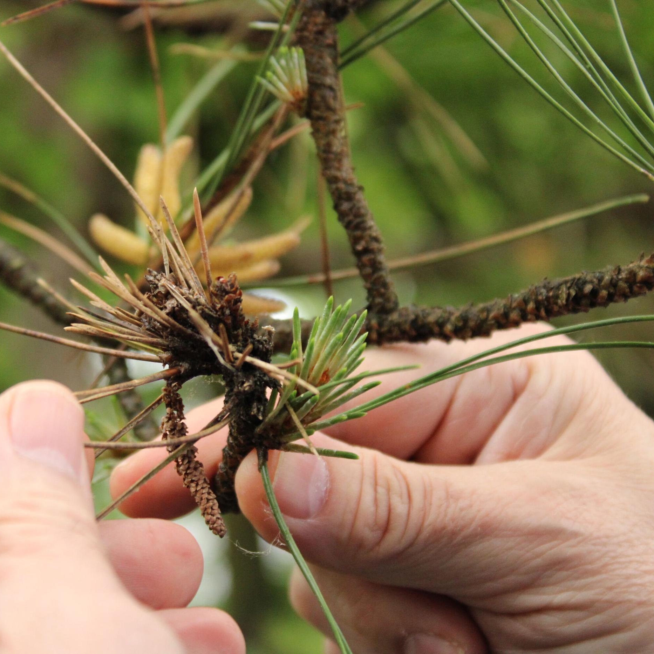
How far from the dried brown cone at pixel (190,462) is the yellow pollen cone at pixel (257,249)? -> about 6.7 cm
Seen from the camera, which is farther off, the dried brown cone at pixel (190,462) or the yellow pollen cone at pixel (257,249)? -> the yellow pollen cone
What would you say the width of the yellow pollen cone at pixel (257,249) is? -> about 0.6 cm
